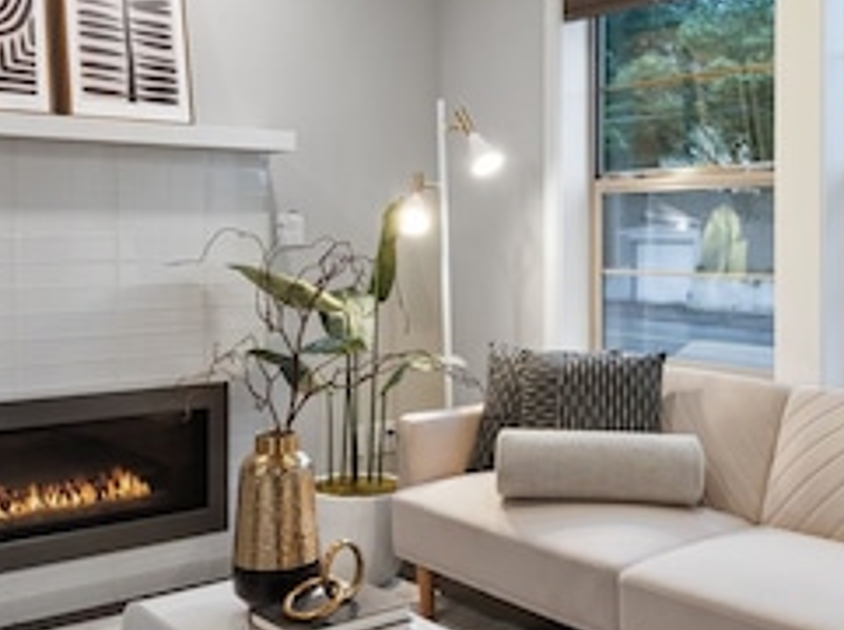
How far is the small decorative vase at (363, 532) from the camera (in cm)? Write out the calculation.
Opposite edges: (366, 493), (367, 584)
Real span ≈ 31.0 cm
Apparent span = √((367 - 366)² + (584 - 493)²) = 91 px
Focal length ≈ 1050 px
Depth = focal length × real span / apparent span = 1050 × 31.0 / 91 = 357.7 cm
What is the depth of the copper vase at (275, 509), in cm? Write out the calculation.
Opposite edges: (275, 431), (275, 605)
Real span ≈ 34.8 cm
Apparent span = 605 - 431 = 174 px
Depth = focal length × real span / apparent span = 1050 × 34.8 / 174 = 210.0 cm
